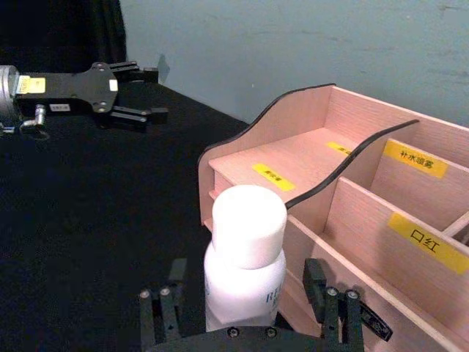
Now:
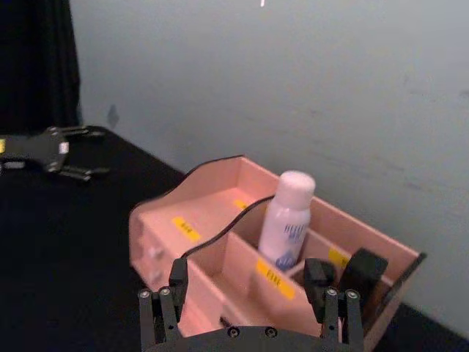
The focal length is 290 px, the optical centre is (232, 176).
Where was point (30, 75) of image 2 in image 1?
[76, 32]
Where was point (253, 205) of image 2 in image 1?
[368, 141]
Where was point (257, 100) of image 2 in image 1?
[348, 10]
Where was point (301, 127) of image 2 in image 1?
[419, 35]
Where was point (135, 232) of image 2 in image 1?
[206, 183]
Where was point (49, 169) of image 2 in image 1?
[98, 110]
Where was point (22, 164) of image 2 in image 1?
[67, 107]
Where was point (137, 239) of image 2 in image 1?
[209, 191]
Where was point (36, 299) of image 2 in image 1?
[99, 264]
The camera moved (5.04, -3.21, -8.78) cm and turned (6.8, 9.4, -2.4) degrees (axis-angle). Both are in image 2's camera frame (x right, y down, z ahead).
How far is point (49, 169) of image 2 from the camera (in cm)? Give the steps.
Match in image 1: (98, 110)
Lens distortion: small
With the camera's turn undone = (98, 110) rotated by (-6.8, -9.4, 2.4) degrees = (41, 134)
Shift in y = 134 - 169 = -35 px
Pixels from centre = 134 - 176 = -42 px
Depth = (focal length * move down - pixels from centre * move ahead) / shift = (290 * (-3.21) - (-42) * (-8.78)) / (-35) = (-930.9 - 368.76) / (-35) = -1299.66 / (-35) = 37.1 cm
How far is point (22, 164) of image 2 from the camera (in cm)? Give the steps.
Match in image 1: (67, 107)
Lens distortion: small
With the camera's turn undone = (67, 107) rotated by (-6.8, -9.4, 2.4) degrees = (5, 128)
Shift in y = 128 - 164 = -36 px
Pixels from centre = 128 - 176 = -48 px
Depth = (focal length * move down - pixels from centre * move ahead) / shift = (290 * (-3.21) - (-48) * (-8.78)) / (-36) = (-930.9 - 421.44) / (-36) = -1352.34 / (-36) = 37.6 cm
